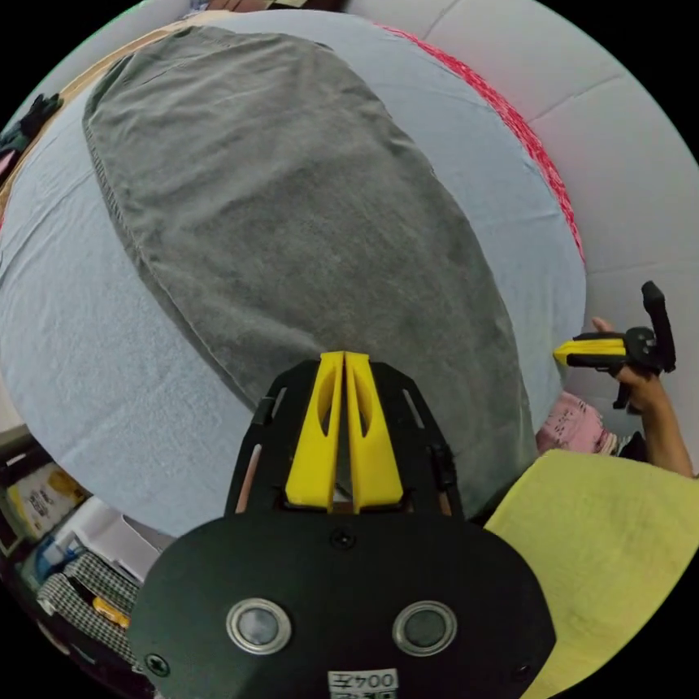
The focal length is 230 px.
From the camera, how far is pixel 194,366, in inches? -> 8.0 inches
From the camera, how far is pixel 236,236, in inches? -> 8.0 inches
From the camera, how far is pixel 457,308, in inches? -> 11.8 inches
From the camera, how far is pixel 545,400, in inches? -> 15.6 inches
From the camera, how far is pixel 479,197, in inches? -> 13.1 inches
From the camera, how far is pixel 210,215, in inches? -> 7.7 inches
